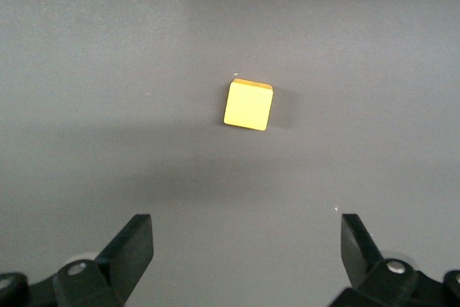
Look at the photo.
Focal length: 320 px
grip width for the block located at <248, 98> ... 1.9 in
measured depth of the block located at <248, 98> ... 14.6 in
